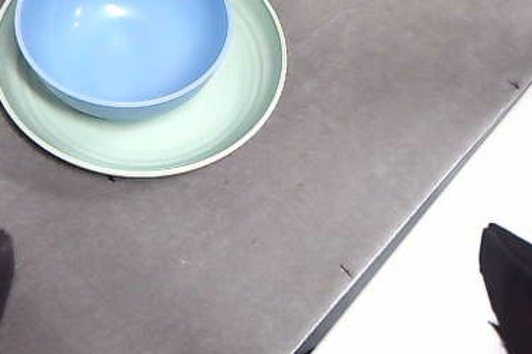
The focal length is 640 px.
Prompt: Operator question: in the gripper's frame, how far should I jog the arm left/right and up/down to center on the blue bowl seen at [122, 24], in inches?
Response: left 3.7 in; down 1.9 in

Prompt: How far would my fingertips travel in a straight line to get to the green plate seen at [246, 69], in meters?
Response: 0.345 m

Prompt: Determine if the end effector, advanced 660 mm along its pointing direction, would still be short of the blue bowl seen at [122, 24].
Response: nope

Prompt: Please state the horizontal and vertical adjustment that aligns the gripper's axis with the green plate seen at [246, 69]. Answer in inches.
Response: left 0.1 in; down 3.1 in

